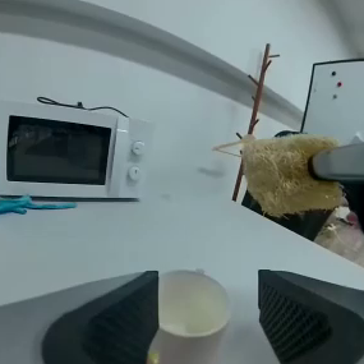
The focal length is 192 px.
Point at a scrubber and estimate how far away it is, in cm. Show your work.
Location: (286, 177)
Endpoints: (288, 135), (296, 213)
Apparent size = sqrt((296 - 288)^2 + (213 - 135)^2) = 78 px
Real size ≈ 6.7 cm
Depth = focal length * real size / apparent size = 192 * 6.7 / 78 = 16.5 cm
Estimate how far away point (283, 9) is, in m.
1.181
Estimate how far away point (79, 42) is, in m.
0.678
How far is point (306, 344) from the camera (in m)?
0.055
